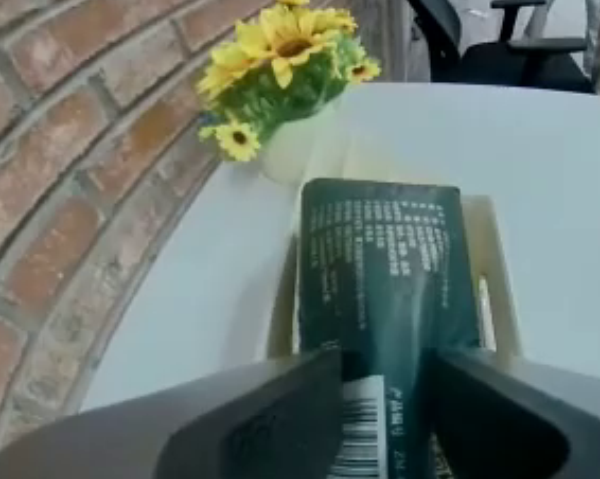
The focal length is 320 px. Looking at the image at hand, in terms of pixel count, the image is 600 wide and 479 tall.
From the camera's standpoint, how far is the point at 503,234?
0.248m

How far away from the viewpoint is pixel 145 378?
0.275 m

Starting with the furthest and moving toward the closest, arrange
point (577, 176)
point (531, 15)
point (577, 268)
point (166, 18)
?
point (531, 15) → point (166, 18) → point (577, 176) → point (577, 268)

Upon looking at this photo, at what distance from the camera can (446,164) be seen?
316 millimetres

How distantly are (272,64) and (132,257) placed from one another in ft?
0.750

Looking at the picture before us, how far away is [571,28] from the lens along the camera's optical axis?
6.758 feet

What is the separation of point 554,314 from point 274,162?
30.3 centimetres

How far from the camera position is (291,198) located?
349 millimetres

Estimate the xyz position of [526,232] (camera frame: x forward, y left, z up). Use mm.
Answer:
(241, -202, 2)

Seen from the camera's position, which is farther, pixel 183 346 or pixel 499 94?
pixel 499 94

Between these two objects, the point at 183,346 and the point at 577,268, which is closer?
the point at 577,268

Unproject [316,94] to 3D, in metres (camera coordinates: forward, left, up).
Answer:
(0.288, -0.012, 0.138)

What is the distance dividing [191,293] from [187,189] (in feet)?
0.436

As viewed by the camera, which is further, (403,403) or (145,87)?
(145,87)

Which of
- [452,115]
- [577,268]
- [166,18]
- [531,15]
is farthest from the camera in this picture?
[531,15]

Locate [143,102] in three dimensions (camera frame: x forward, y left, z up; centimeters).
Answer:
(30.6, 16.4, 13.1)

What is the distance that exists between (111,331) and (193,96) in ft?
0.877

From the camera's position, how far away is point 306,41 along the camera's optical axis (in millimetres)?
266

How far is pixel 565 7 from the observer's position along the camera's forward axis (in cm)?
214.1

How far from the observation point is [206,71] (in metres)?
0.374

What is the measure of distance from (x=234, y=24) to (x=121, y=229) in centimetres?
30.6

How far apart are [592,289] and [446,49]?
3.200ft

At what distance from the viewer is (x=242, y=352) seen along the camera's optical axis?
0.871ft
